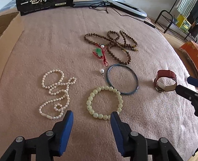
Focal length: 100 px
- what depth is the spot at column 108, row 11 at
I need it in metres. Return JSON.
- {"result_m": 0.393}
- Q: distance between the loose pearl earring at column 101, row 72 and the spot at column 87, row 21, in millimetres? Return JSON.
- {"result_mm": 204}
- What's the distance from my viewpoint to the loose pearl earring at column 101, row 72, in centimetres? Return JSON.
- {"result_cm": 19.2}
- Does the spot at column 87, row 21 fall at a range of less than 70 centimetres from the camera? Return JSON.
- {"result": true}
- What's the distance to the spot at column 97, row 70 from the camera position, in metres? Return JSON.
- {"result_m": 0.197}
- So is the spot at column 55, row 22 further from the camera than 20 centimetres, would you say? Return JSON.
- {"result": true}
